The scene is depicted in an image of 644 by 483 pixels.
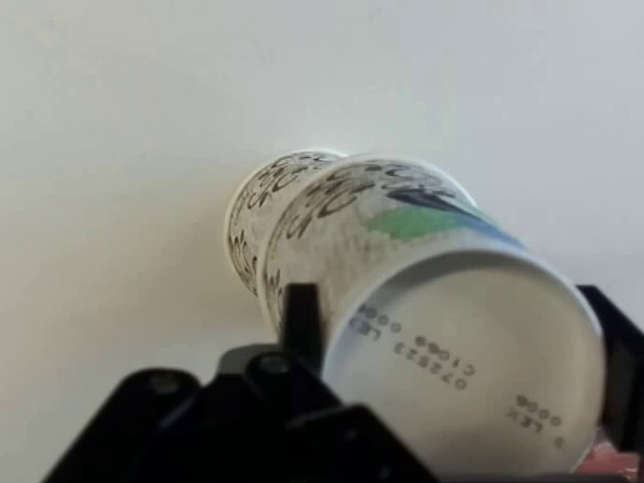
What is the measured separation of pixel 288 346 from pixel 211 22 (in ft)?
0.791

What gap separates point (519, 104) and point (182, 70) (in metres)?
0.179

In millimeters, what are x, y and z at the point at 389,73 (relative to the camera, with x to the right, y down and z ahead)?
(35, -87, 355)

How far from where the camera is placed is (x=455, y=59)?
1.187 feet

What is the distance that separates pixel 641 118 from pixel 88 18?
0.301 m

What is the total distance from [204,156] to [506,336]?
0.723 ft

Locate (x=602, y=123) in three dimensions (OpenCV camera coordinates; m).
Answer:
(0.157, -0.066, 0.387)

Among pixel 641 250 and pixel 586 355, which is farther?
pixel 641 250

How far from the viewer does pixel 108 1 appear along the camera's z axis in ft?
1.051

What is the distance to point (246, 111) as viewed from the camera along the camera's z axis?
1.122ft

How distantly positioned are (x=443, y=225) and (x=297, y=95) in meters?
0.196

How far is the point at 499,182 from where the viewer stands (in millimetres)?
379

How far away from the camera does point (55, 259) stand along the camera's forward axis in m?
0.332

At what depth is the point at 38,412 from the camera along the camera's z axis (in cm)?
34.1

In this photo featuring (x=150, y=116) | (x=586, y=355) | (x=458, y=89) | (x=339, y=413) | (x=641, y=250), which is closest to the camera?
(x=339, y=413)

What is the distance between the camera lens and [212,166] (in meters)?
0.342

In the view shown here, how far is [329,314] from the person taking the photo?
15.4 cm

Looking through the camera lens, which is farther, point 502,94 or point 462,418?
point 502,94

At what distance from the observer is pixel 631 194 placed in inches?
15.70

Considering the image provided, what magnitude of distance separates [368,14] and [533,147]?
116 millimetres

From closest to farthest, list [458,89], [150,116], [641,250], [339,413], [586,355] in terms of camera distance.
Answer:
[339,413] < [586,355] < [150,116] < [458,89] < [641,250]

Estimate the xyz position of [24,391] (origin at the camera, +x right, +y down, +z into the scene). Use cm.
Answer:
(-14.7, 7.5, 33.8)

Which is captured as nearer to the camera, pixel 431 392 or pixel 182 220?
pixel 431 392
